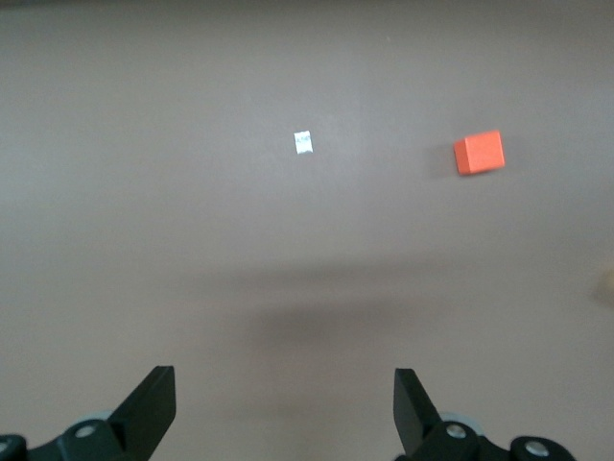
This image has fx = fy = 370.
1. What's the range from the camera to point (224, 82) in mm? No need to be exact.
It's about 564 mm away.
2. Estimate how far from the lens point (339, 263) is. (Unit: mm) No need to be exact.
It's about 587 mm away.
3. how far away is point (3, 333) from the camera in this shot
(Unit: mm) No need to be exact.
Maybe 618 mm.
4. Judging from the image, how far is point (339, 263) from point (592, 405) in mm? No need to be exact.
Around 472 mm.
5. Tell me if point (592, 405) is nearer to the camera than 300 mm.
no
